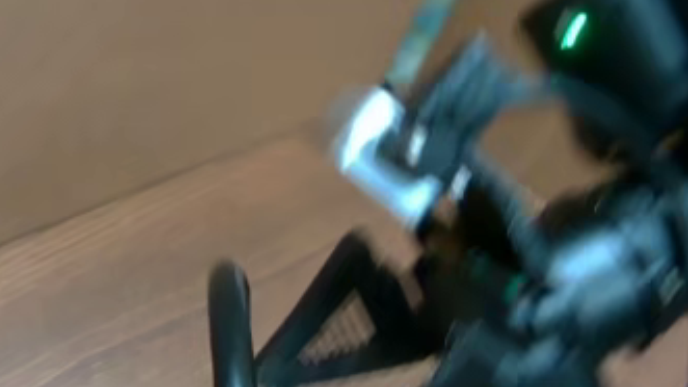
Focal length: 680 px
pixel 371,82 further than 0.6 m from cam Yep.
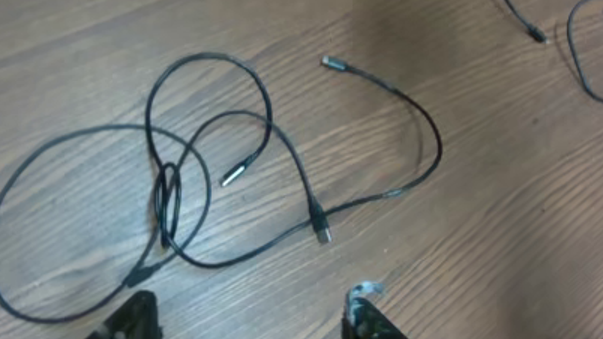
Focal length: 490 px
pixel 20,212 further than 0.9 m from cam Nope.
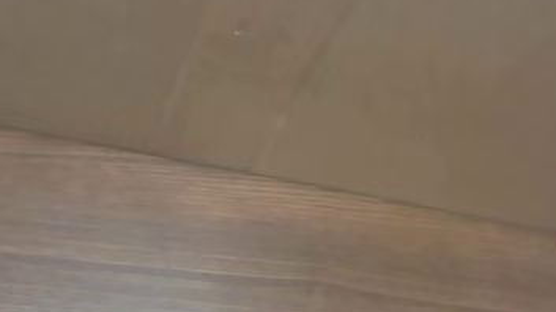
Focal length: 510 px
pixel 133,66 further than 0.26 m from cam Yep.
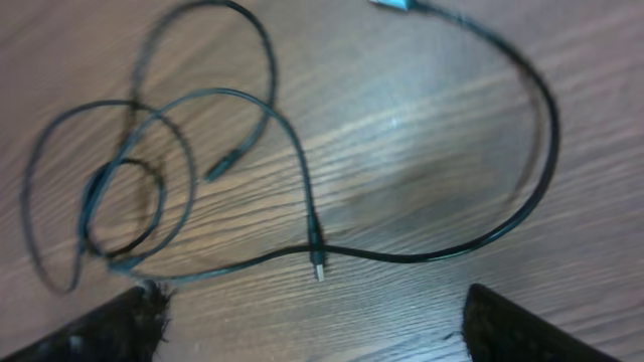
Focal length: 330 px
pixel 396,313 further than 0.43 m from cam Nope.
